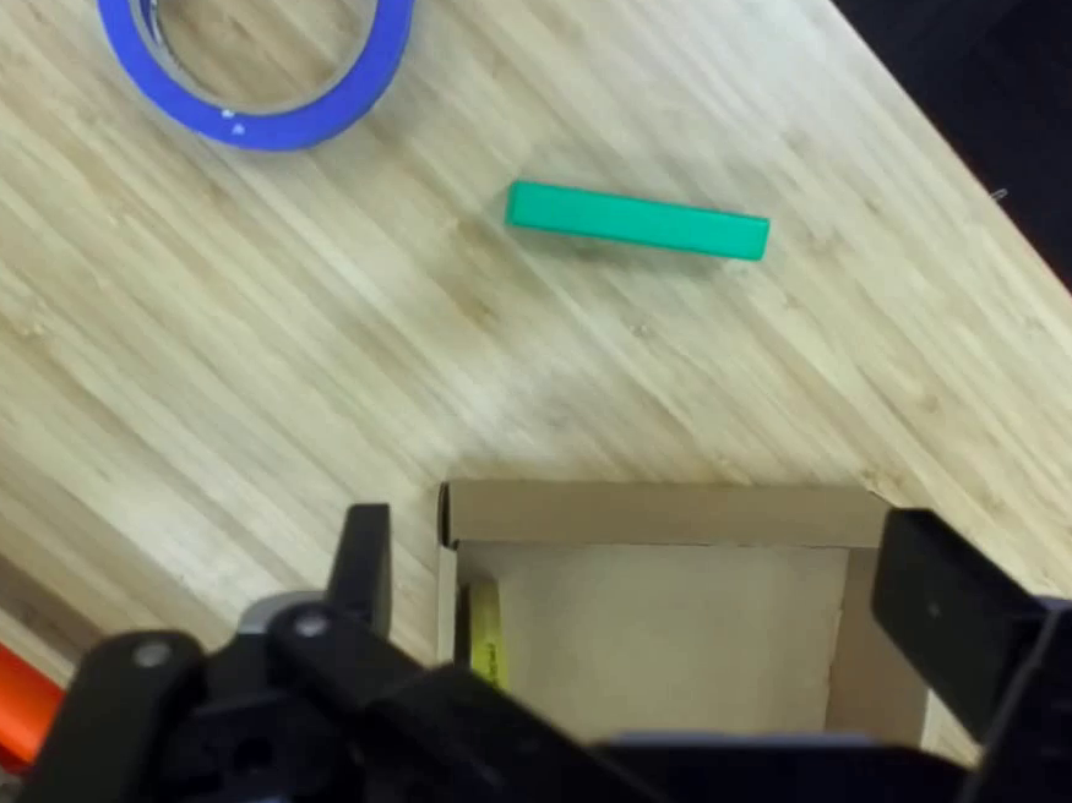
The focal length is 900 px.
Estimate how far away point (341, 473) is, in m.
0.36
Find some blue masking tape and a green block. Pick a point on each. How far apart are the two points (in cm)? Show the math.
Blue masking tape: pixel (279, 131), depth: about 30.1 cm
Green block: pixel (547, 207), depth: about 30.7 cm
Gap across the image: about 9.3 cm
Depth gap = 30.7 - 30.1 = 0.6 cm
Straight-line distance = sqrt(gap across the image^2 + depth gap^2) = sqrt(9.3^2 + 0.6^2) = 9.3 cm
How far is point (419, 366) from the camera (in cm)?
35.0
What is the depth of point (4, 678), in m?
0.31
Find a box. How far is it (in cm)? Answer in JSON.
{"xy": [683, 590], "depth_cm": 37.7}
